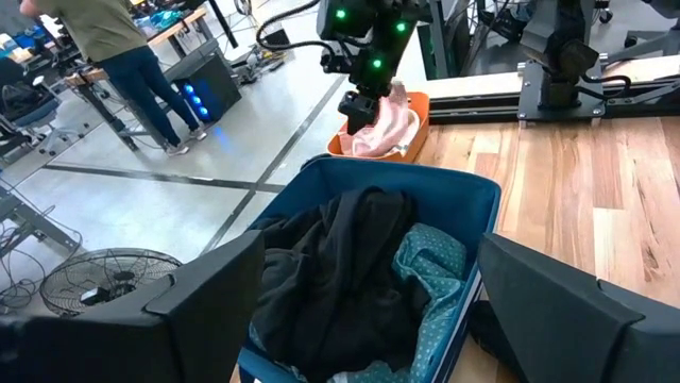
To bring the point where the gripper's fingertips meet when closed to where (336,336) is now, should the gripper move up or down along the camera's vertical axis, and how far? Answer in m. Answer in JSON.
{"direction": "down", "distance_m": 0.132}

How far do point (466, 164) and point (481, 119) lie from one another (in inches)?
4.90

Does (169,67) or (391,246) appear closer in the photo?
(391,246)

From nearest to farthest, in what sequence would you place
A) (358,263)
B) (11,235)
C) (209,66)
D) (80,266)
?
(358,263)
(80,266)
(11,235)
(209,66)

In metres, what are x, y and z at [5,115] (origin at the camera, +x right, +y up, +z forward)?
(-3.533, 0.829, 3.570)

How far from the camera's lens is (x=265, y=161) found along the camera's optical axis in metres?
2.575

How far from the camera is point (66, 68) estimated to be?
120.18 inches

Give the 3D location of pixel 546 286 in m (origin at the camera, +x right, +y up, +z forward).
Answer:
(0.046, -0.021, 0.076)

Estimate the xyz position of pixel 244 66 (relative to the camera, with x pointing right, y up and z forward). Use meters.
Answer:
(-1.104, 1.444, 3.864)

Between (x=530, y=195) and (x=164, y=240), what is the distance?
2280 mm

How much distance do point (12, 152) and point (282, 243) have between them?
5.322 m

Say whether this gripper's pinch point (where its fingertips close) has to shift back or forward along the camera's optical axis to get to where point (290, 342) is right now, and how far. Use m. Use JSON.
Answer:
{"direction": "forward", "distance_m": 0.250}

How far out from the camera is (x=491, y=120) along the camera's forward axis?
2.164ft

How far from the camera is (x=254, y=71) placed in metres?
3.909

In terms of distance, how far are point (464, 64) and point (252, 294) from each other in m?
2.482

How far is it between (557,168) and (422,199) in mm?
248

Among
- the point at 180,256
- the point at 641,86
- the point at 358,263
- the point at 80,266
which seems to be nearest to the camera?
the point at 358,263

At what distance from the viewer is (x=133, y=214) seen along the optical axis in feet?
8.605

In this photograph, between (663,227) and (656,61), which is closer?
(663,227)

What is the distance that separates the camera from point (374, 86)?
50.6 cm

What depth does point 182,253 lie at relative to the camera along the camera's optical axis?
207.5cm

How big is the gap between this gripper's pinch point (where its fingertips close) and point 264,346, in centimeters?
29.6

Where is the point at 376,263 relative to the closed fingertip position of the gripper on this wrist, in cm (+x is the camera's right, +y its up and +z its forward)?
(2.9, -6.0, 28.8)

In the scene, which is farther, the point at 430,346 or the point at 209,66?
the point at 209,66

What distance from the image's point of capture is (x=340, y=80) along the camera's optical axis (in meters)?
3.197

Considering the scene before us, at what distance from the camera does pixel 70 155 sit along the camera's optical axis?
4016 mm

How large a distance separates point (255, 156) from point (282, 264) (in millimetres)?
2395
